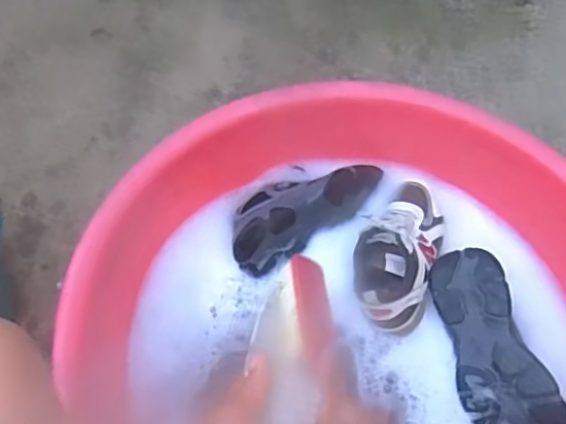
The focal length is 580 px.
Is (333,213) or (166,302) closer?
(166,302)

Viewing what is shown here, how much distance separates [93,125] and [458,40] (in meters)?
0.75

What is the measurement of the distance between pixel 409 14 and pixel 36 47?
77.2 cm

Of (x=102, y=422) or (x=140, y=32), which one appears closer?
(x=102, y=422)

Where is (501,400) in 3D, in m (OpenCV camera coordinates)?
(0.268, 0.231, 0.713)

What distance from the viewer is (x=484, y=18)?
48.85 inches

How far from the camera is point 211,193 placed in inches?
33.72

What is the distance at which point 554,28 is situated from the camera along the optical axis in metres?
1.23

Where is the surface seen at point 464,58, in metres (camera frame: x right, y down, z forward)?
(0.365, -0.309, 1.171)

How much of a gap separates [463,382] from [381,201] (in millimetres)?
298

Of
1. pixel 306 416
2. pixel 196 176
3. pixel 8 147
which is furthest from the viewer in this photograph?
pixel 8 147

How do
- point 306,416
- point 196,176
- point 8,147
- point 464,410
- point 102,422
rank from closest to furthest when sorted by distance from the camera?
point 306,416
point 102,422
point 464,410
point 196,176
point 8,147

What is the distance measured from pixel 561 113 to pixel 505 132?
0.36m

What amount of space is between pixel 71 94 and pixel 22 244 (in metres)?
0.34

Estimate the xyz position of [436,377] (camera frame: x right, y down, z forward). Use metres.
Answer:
(0.197, 0.212, 0.747)

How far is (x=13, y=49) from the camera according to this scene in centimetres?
118.4

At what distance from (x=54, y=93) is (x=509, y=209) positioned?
2.773 feet

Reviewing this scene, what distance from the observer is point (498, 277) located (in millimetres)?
766

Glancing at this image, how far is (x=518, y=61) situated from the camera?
117.4cm

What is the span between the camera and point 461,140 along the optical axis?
836 millimetres

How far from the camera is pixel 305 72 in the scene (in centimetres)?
116.4

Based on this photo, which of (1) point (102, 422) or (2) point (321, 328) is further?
(1) point (102, 422)

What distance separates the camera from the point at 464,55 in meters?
1.17
